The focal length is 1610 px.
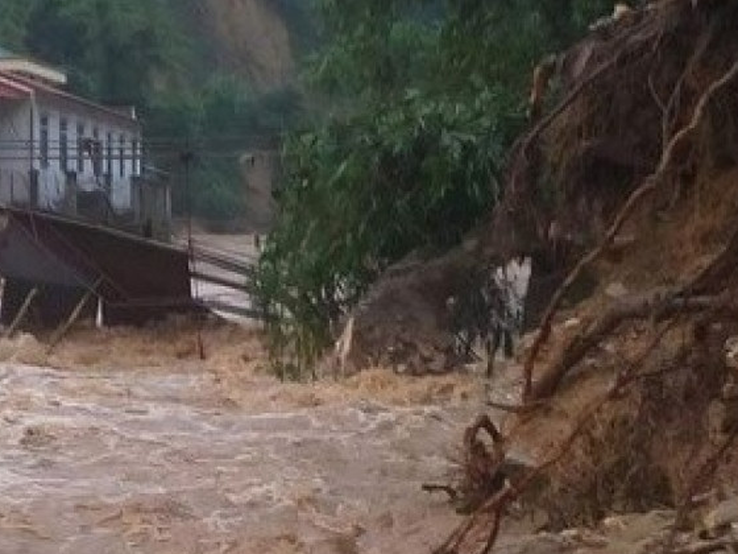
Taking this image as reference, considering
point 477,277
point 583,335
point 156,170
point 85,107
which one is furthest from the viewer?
point 85,107

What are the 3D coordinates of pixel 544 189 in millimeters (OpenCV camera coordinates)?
(972, -486, 9129)

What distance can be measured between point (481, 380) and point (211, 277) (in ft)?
20.1

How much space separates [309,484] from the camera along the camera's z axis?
10.00 metres

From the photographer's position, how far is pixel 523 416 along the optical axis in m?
7.38

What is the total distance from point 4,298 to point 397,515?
10.3m

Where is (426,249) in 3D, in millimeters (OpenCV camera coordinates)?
(486, -231, 13952)

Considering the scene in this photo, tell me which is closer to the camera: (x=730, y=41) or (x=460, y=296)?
(x=730, y=41)

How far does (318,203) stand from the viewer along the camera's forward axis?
47.4 ft

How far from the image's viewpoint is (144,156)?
22.5 m

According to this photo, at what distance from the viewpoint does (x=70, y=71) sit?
4497 cm

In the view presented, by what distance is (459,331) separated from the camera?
1356cm

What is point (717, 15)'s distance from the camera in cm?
718

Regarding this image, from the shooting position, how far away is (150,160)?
2944cm

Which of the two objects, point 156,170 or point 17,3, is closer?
point 156,170

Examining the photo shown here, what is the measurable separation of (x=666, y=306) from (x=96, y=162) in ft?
58.6

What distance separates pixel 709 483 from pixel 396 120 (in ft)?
26.2

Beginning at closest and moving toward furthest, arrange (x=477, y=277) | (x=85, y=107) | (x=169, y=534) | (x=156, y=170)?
(x=169, y=534) < (x=477, y=277) < (x=156, y=170) < (x=85, y=107)

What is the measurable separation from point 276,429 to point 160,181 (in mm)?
12338

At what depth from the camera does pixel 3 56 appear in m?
40.0

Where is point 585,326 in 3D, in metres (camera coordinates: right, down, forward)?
(0.96, 0.22, 7.32)

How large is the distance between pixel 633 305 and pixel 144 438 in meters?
5.81
